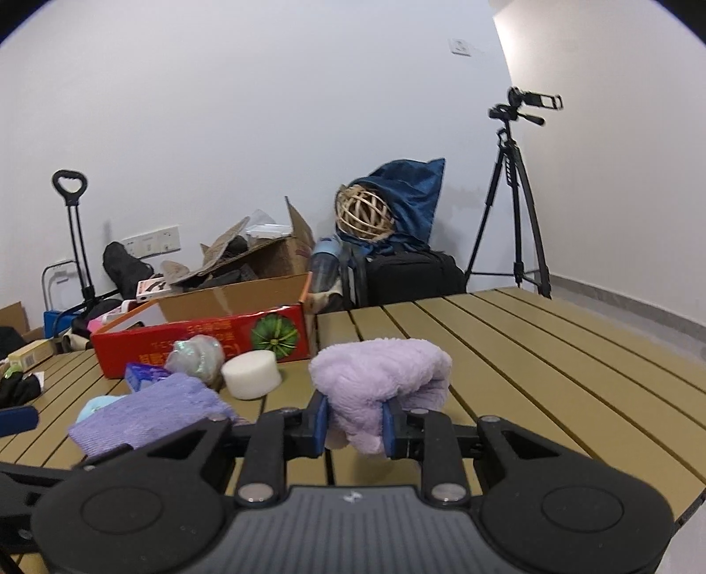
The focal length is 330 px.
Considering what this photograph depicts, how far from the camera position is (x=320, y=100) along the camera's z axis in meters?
1.00

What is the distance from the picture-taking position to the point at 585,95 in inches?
52.52

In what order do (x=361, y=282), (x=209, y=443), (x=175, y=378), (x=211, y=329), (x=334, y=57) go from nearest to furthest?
(x=209, y=443), (x=175, y=378), (x=211, y=329), (x=361, y=282), (x=334, y=57)

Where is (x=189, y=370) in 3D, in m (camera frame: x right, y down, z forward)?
(-0.180, 0.056, 0.323)

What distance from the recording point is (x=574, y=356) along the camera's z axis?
1.018 ft

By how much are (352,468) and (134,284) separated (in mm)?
1059

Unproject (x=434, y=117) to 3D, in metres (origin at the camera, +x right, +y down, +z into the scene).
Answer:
(0.306, -0.774, 1.069)

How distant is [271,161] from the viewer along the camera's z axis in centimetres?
104.5

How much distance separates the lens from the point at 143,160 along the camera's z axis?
3.150 ft

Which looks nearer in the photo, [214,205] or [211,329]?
[211,329]

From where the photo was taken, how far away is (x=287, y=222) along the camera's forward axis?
43.68 inches

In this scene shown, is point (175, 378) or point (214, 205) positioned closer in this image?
point (175, 378)

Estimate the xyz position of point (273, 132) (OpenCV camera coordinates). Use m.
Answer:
(-0.291, -0.667, 1.017)

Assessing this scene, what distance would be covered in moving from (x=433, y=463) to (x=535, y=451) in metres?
0.03

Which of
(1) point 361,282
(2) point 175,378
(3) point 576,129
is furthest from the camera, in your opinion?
(3) point 576,129

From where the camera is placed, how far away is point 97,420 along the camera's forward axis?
19.5 centimetres

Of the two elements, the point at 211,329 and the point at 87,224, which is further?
the point at 87,224

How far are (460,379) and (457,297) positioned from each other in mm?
317

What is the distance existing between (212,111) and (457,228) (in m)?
1.04

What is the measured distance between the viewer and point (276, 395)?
32.5 centimetres

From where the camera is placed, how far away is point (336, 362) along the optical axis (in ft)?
0.47

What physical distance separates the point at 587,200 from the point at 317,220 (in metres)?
1.83

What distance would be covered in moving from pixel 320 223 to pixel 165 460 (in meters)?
1.13
